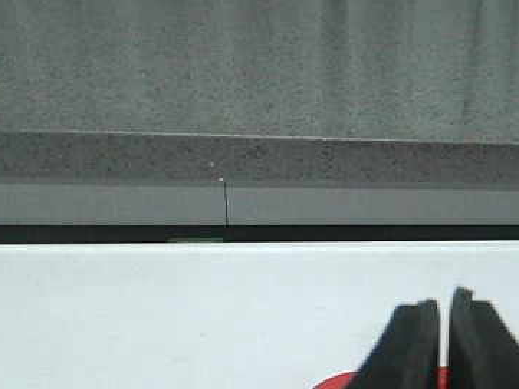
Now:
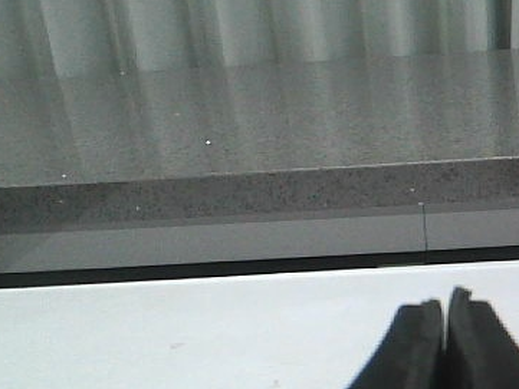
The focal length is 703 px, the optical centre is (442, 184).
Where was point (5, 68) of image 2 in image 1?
out of view
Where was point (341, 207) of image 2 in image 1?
[126, 176]
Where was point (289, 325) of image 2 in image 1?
[53, 319]
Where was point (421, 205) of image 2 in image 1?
[222, 180]
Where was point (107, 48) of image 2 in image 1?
out of view
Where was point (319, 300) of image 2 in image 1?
[93, 286]
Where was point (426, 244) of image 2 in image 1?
[226, 219]
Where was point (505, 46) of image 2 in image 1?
out of view
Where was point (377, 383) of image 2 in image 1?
on the gripper
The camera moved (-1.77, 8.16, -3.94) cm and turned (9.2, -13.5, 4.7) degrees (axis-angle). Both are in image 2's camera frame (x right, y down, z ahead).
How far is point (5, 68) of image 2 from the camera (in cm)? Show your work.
Match in image 1: out of view, so can't triangulate
Depth ≈ 115.5 cm
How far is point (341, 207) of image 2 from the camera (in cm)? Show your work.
Match in image 1: (126, 176)
Lens distortion: small
Without the rotation = (126, 176) rotated by (-9.2, 13.5, -4.7) degrees = (311, 305)
Shift in y = 305 - 207 = 98 px
Pixels from centre = 305 - 184 = 121 px
Depth = (focal length × move down - pixels from centre × move ahead) / shift = (703 × 8.16 - 121 × (-3.94)) / 98 = (5736.48 - (-476.74)) / 98 = 6213.22 / 98 = 63.4 cm
